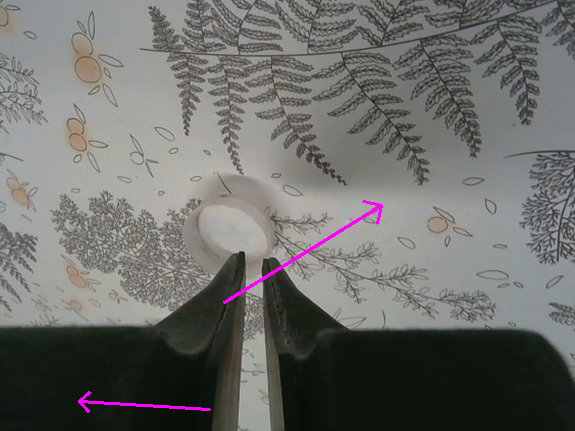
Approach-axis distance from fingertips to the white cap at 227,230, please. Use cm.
3.4 cm.

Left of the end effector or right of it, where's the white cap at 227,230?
Left.

